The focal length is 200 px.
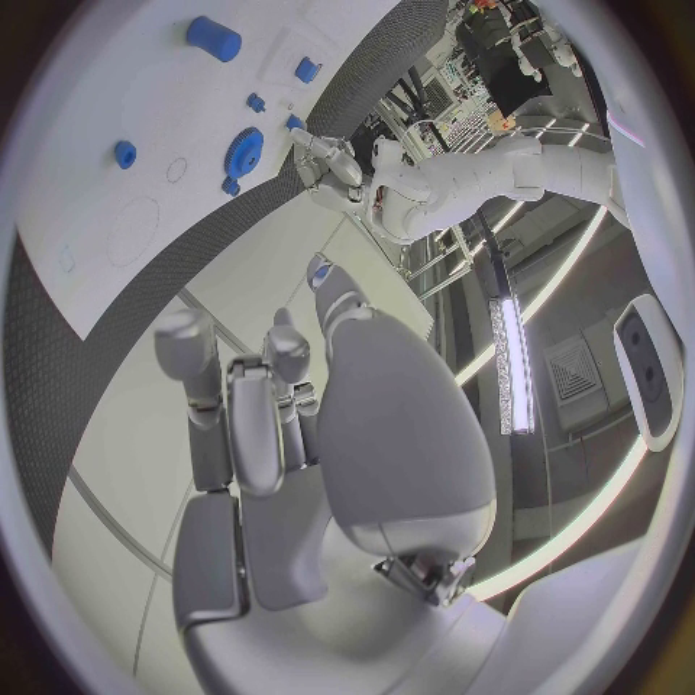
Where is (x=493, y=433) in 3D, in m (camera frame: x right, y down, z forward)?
(1.732, 0.790, 1.772)

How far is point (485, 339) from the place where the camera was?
215.5 cm

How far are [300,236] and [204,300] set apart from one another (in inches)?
27.41

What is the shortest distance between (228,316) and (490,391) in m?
2.653

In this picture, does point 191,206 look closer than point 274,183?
Yes

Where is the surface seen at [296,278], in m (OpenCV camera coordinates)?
(-0.300, -0.363, 1.243)

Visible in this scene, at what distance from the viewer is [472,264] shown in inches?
46.82

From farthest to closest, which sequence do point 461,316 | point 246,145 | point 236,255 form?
point 461,316
point 236,255
point 246,145

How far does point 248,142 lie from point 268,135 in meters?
0.062

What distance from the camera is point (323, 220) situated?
4.293 ft

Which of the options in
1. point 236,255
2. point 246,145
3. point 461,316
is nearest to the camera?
point 246,145

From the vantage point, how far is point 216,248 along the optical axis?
356mm

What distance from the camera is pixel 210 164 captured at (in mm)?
161

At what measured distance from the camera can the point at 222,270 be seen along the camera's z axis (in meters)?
0.868

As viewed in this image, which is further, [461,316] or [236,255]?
[461,316]

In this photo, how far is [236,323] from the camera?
0.929 m

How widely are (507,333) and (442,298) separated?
2439 mm

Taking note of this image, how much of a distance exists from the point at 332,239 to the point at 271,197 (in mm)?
927

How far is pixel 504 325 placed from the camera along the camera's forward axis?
21.24 inches

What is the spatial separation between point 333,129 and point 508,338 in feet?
2.429

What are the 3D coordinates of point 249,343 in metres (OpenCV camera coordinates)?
(-0.495, -0.015, 0.992)

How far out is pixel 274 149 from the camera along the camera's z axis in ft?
0.861
